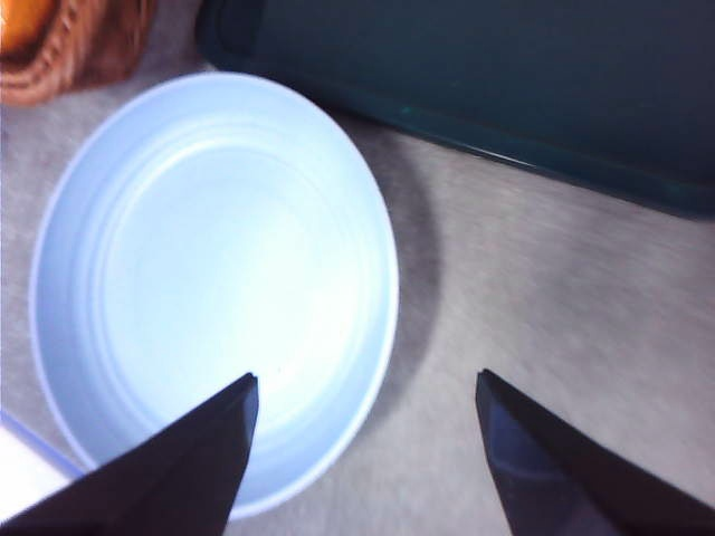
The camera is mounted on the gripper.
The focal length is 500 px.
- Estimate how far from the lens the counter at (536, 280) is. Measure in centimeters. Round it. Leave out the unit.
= 20
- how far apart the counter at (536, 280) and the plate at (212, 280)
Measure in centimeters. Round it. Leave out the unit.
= 16
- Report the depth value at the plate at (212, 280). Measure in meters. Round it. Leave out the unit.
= 0.26
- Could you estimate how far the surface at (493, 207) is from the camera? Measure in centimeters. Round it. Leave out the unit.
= 21
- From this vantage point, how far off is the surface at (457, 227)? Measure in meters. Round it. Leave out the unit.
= 0.22
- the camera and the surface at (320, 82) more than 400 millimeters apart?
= No.
